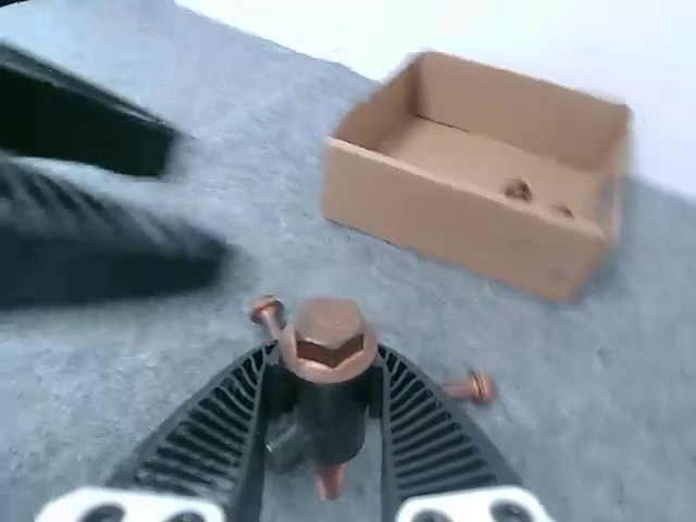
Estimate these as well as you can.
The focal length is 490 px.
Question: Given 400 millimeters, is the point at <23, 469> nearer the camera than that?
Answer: Yes

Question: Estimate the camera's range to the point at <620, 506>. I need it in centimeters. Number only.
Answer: 24.6

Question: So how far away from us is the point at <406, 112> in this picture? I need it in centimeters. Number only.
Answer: 46.9

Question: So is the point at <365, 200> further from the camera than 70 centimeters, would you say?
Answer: No

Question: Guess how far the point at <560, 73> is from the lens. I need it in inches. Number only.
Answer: 17.7

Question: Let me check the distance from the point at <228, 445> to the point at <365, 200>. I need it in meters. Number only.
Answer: 0.272

